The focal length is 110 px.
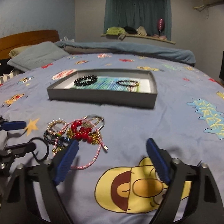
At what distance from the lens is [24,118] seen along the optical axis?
0.201m

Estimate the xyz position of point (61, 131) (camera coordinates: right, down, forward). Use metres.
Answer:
(-0.088, 0.032, 0.167)

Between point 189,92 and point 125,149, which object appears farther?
point 189,92

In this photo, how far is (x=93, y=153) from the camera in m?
0.134

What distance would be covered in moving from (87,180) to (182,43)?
2.654 meters

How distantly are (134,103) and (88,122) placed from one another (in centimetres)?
10.3

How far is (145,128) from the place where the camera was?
0.546ft

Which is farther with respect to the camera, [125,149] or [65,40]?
[65,40]

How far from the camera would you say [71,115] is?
0.204m

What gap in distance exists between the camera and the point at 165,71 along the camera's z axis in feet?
1.673

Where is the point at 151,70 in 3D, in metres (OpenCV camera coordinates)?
(0.206, -0.219, 0.504)

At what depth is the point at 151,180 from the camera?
3.99 inches

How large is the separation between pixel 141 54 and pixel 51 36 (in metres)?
1.518

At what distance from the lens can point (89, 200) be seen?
8.5 centimetres

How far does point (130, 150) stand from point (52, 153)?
0.115 m

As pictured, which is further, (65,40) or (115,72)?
(65,40)

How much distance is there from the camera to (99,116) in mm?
190
